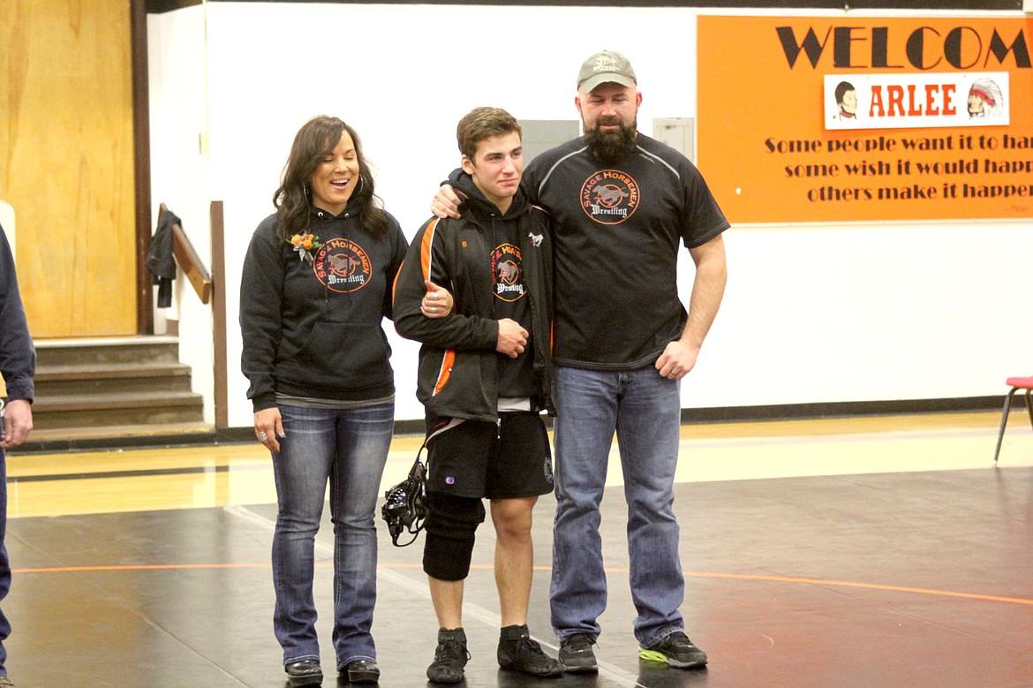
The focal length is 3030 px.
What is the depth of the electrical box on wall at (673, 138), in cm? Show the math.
Edges: (691, 117), (691, 161)
Physical span ≈ 28.5 cm
Span in the image = 161 − 117 = 44 px
Distance = focal length × physical span / span in the image = 3030 × 28.5 / 44 = 1962.6 cm
